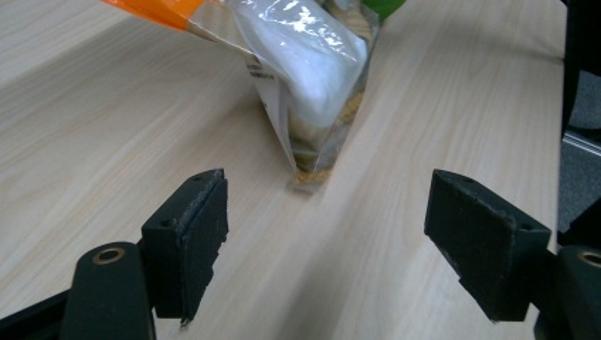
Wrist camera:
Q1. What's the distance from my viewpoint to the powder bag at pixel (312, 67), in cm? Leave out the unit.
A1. 13.9

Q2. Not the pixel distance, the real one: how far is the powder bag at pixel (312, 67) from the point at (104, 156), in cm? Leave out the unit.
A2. 12.2

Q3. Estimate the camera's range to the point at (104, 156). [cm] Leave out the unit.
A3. 16.6

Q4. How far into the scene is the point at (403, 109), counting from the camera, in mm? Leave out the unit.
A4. 208

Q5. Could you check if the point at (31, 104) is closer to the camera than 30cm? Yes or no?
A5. Yes.

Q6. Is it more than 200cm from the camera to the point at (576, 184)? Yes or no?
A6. No.

